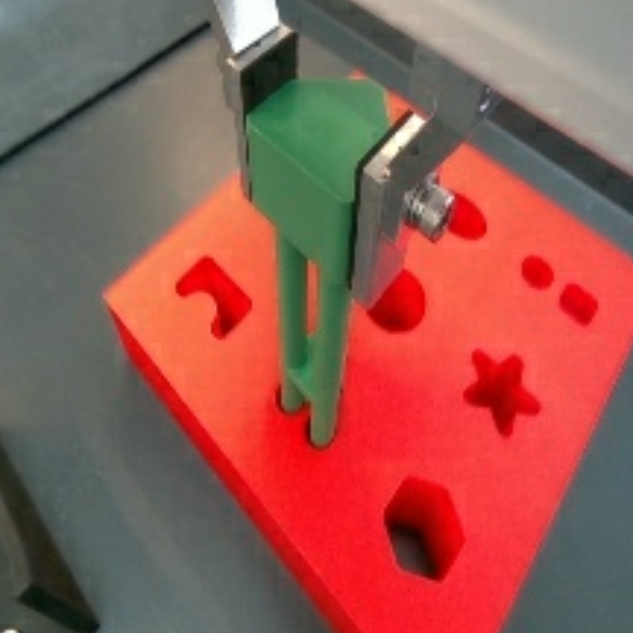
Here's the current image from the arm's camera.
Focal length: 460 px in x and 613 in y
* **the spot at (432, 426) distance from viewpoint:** 22.2 centimeters.
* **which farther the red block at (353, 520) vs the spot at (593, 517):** The spot at (593, 517).
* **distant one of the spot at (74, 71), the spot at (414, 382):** The spot at (74, 71).
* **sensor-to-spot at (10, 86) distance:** 36.0 centimeters.
